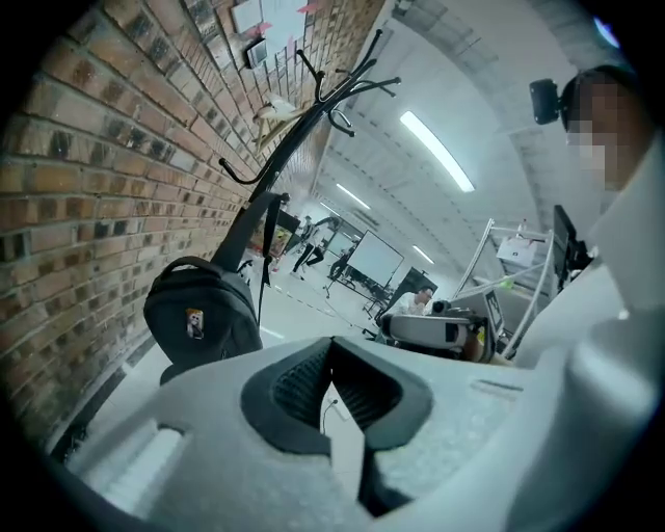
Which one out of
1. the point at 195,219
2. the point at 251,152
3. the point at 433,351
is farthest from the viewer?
the point at 251,152

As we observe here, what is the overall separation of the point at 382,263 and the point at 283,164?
3200 millimetres

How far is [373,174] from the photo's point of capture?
313.6 centimetres

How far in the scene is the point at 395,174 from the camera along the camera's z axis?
8.829 ft

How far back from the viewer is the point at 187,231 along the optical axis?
0.562 m

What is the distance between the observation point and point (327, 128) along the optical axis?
5.482ft

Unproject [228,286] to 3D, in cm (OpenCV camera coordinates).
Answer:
(-21.7, 4.6, 29.0)

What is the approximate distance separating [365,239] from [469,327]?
3.220 meters

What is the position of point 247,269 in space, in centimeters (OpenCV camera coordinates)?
(-76.6, 4.9, 131.9)

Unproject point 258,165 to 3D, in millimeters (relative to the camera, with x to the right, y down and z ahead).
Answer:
(-472, -629, 848)

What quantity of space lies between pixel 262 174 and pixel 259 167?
0.693 m

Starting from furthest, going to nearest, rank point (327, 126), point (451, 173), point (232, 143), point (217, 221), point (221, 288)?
1. point (327, 126)
2. point (451, 173)
3. point (217, 221)
4. point (232, 143)
5. point (221, 288)

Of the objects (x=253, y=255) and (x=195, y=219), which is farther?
(x=253, y=255)

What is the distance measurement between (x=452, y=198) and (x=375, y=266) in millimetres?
1987

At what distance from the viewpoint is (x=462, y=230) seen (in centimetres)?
273.8

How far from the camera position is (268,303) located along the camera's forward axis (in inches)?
69.93

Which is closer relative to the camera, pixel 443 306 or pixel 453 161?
pixel 443 306

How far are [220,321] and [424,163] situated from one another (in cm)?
287.7

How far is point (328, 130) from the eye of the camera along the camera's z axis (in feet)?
5.899

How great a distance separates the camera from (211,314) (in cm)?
26.7

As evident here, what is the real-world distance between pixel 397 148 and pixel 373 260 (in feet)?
7.103

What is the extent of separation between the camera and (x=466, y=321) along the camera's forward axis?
13.4cm

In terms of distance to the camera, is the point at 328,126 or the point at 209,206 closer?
the point at 209,206
